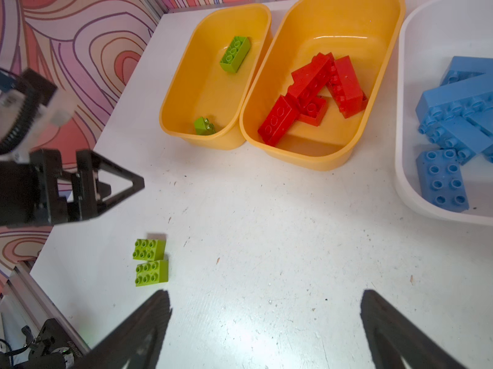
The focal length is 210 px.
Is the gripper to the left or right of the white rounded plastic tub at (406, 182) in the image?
left
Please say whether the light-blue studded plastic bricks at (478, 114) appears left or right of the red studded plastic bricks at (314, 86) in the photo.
right
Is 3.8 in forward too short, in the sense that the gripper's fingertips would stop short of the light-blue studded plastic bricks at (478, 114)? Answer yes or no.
yes
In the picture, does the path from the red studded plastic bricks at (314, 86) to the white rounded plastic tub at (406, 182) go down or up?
down
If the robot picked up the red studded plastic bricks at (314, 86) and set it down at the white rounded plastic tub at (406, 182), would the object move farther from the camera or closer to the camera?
closer
